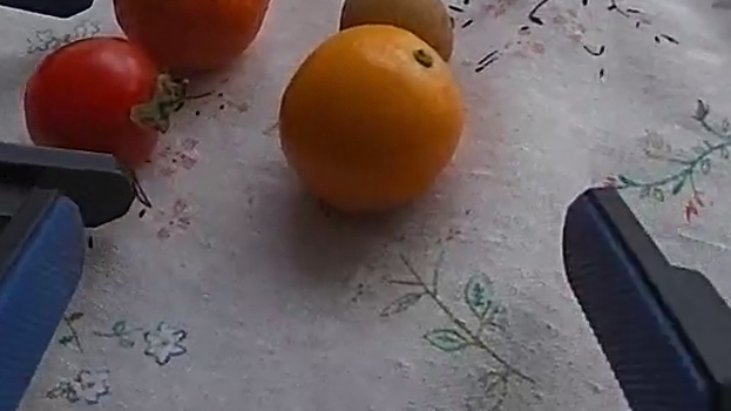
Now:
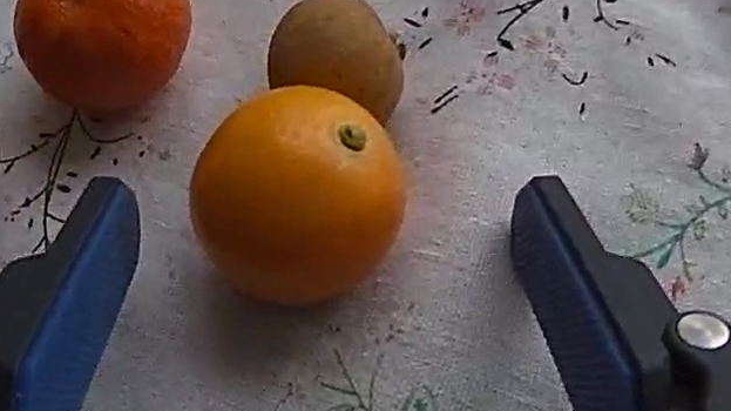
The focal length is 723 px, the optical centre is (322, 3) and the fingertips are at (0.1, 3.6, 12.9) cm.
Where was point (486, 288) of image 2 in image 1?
[531, 199]
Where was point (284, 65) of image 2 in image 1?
[358, 18]
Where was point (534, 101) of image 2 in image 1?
[561, 64]
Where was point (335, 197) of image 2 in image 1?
[410, 103]
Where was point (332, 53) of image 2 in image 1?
[398, 10]
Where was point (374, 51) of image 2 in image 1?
[432, 11]
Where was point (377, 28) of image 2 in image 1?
out of view
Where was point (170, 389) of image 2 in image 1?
[249, 296]
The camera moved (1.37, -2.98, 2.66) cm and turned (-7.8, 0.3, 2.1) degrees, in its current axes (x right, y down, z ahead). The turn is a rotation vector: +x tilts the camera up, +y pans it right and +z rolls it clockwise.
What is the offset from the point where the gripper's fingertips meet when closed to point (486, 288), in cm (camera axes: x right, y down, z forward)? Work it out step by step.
Same point in image 1: (531, 199)
Lens distortion: noticeable, but triangulation still works here
Corrected for the turn = (531, 199) rotated by (7.8, -0.3, -2.1) degrees = (527, 89)
Parallax in y = 89 - 288 = -199 px
Pixels from centre = 89 - 3 = 86 px
Depth = (focal length * move down - pixels from centre * move ahead) / parallax = (723 * (-2.98) - 86 * 2.66) / (-199) = (-2154.54 - 228.76) / (-199) = -2383.3 / (-199) = 12.0 cm
Right of the camera ~ 2.9 cm
Down from the camera ~ 5.1 cm
Offset = (right, down, depth) - fingertips = (2.9, 5.1, 12.0) - (0.1, 3.6, 12.9) = (2.8, 1.5, -0.9) cm
Between the fingers? maybe
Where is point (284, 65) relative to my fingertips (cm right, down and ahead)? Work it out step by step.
Same point in image 1: (358, 18)
Lens distortion: small
Corrected for the turn = (358, 18) rotated by (7.8, -0.3, -2.1) degrees = (353, -82)
Parallax in y = -82 - 65 = -147 px
Pixels from centre = -82 - 3 = -85 px
Depth = (focal length * move down - pixels from centre * move ahead) / parallax = (723 * (-2.98) - (-85) * 2.66) / (-147) = (-2154.54 - (-226.1)) / (-147) = -1928.44 / (-147) = 13.1 cm
Right of the camera = (x - centre x) * depth / focal length = (284 - 322) * 13.1 / 723 = -0.7 cm
Down from the camera = (y - centre y) * depth / focal length = (65 - 3) * 13.1 / 723 = 1.1 cm
Offset = (right, down, depth) - fingertips = (-0.7, 1.1, 13.1) - (0.1, 3.6, 12.9) = (-0.8, -2.5, 0.2) cm
Between the fingers? no
